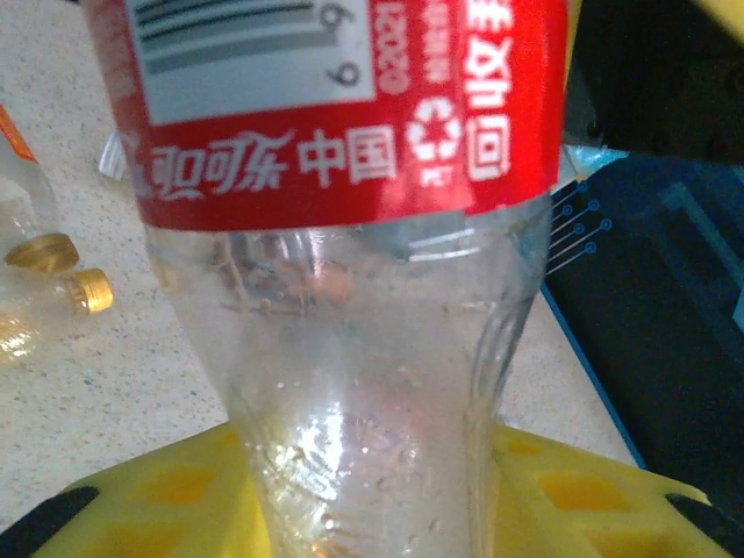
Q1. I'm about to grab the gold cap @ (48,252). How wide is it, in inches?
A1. Around 1.0 inches across.

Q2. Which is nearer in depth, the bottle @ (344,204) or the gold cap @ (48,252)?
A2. Closer: the bottle

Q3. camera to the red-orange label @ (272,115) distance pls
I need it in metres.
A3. It's roughly 0.049 metres from the lens.

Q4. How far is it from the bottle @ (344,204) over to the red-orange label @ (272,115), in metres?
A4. I'd say 0.012 metres.

